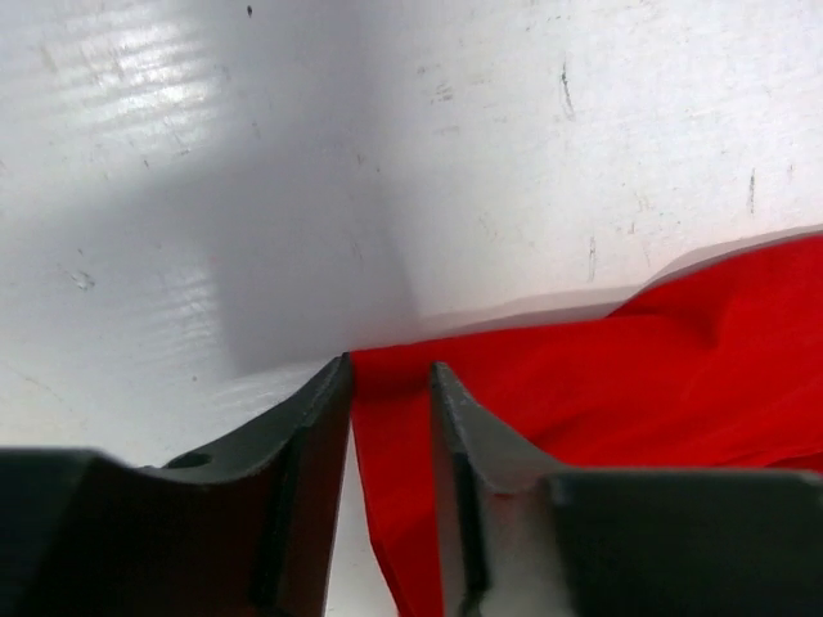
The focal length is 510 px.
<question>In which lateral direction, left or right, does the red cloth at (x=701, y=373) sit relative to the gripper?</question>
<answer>right</answer>
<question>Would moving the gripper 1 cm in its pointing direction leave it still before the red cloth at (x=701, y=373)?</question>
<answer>yes</answer>
